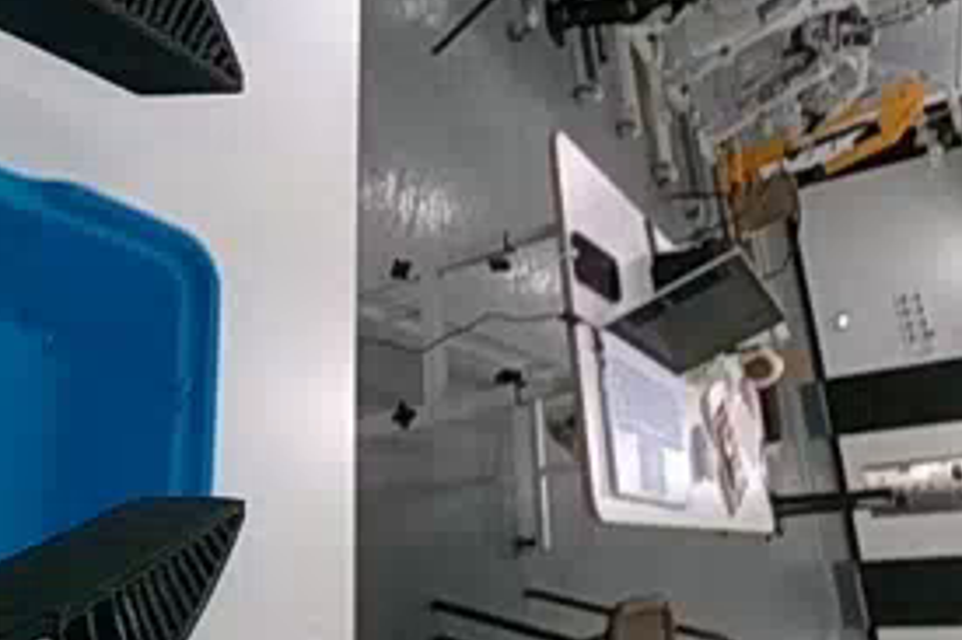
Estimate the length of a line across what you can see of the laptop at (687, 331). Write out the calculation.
Real size ≈ 36.3 cm
Opposite edges: (613, 476), (730, 250)
Size in the image = sqrt((730 - 613)^2 + (476 - 250)^2) = 254 px
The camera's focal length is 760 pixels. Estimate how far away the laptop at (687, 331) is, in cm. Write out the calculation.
Distance = focal length * real size / size in the image = 760 * 36.3 / 254 = 108.6 cm
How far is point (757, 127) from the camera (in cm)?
579.2
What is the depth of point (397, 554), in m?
1.72
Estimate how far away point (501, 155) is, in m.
2.70
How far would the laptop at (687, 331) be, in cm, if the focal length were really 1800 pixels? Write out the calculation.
Distance = focal length * real size / size in the image = 1800 * 36.3 / 254 = 257.2 cm
